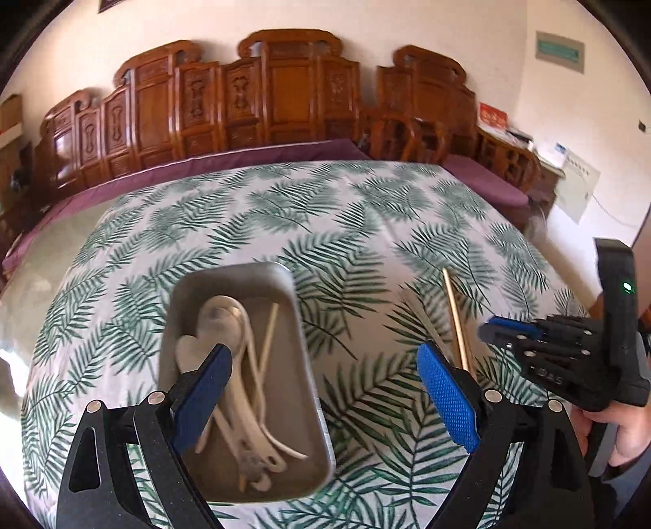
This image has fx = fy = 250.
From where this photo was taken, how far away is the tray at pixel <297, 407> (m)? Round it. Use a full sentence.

The range from the camera to the tray at pixel <297, 407> is 0.19m.

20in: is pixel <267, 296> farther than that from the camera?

no

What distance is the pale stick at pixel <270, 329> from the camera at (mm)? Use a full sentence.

The distance between the lens and the pale stick at pixel <270, 329> is 242mm.

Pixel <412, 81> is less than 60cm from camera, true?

no

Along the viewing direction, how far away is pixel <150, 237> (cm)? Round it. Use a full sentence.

Along the camera's viewing axis, pixel <150, 237> is 35cm out.

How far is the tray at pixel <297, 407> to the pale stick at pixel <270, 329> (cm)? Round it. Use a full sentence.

The direct distance between the tray at pixel <297, 407> and the pale stick at pixel <270, 329> works out to 8cm.

